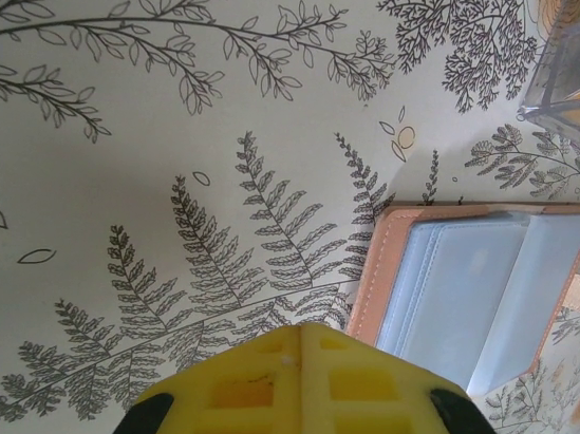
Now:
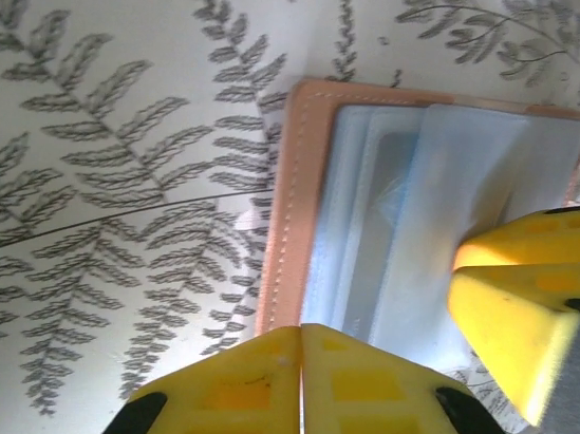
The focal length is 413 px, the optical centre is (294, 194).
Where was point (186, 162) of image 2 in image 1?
[328, 261]
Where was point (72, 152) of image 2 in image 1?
[271, 258]
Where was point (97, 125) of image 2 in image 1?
[288, 241]
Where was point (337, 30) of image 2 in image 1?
[428, 175]
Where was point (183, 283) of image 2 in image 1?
hidden
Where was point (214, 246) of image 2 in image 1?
[332, 314]
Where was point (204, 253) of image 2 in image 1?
[325, 319]
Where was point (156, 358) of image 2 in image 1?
hidden
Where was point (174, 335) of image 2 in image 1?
hidden
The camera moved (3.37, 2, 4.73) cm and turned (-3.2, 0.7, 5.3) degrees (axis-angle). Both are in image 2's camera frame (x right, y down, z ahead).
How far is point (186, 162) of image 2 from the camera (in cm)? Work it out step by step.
In image 1: (328, 261)
Lens distortion: small
Corrected for the turn = (328, 261) rotated by (3.2, -0.7, -5.3) degrees = (328, 234)
Parallax in x = 328 - 186 = 142 px
Pixels from centre = 328 - 294 = 34 px
Depth = (focal length * move right - pixels from centre * move ahead) / parallax = (413 * 3.37 - 34 * 4.73) / 142 = (1391.81 - 160.82) / 142 = 1230.99 / 142 = 8.7 cm
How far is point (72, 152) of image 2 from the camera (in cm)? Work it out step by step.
In image 1: (271, 258)
Lens distortion: small
Corrected for the turn = (271, 258) rotated by (3.2, -0.7, -5.3) degrees = (271, 237)
Parallax in x = 271 - 72 = 199 px
Pixels from centre = 271 - 294 = -23 px
Depth = (focal length * move right - pixels from centre * move ahead) / parallax = (413 * 3.37 - (-23) * 4.73) / 199 = (1391.81 - (-108.79)) / 199 = 1500.6 / 199 = 7.5 cm
